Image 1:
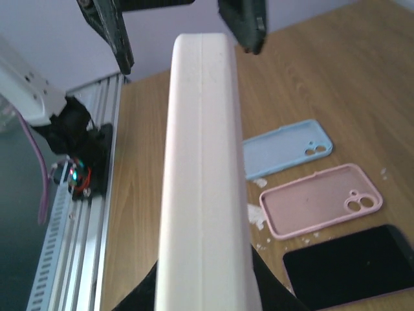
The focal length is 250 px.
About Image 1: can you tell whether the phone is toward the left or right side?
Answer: right
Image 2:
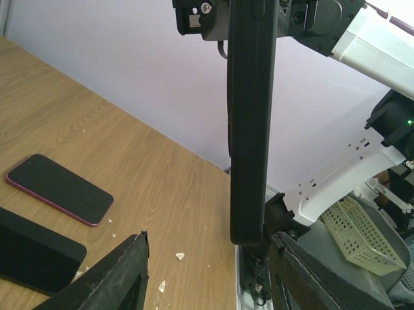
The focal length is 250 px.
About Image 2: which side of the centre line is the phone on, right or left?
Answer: left
